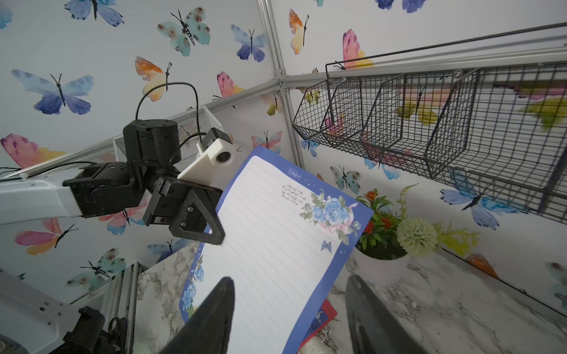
Operator: Say whether the potted flower is left of the gripper. Answer yes or no.
Robot: no
Operator: Along the approach direction, how far must the gripper still advance to reach the potted flower? (in centimeters)
Robot: 24.4 centimetres
